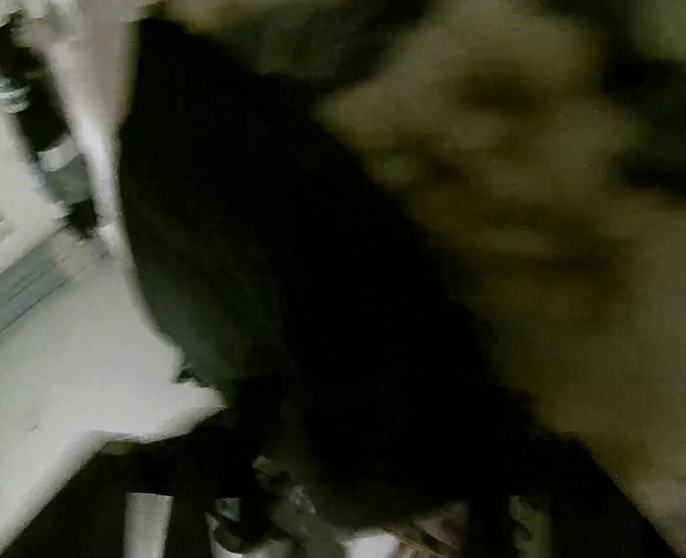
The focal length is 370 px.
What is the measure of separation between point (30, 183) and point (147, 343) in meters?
0.982

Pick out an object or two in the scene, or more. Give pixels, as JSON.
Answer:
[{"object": "black garment", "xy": [290, 265]}, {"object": "blanket", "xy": [637, 324]}]

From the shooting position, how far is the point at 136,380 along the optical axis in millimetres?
1584

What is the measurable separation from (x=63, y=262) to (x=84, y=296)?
301 millimetres

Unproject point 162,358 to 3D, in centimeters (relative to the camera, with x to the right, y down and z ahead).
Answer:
(-90.3, 41.4, 167.6)

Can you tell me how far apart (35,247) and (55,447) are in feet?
3.314

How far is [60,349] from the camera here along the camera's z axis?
4.873 ft

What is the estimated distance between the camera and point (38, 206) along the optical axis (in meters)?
1.198

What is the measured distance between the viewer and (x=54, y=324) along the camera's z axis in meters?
1.515

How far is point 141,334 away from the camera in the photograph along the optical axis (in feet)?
5.525

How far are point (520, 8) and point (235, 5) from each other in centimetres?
7.4

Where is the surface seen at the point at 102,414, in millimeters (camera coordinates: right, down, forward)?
(-1170, 697, 1449)

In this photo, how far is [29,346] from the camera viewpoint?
1.410 metres

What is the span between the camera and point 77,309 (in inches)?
63.00

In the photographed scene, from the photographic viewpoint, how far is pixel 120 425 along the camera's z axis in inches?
57.60
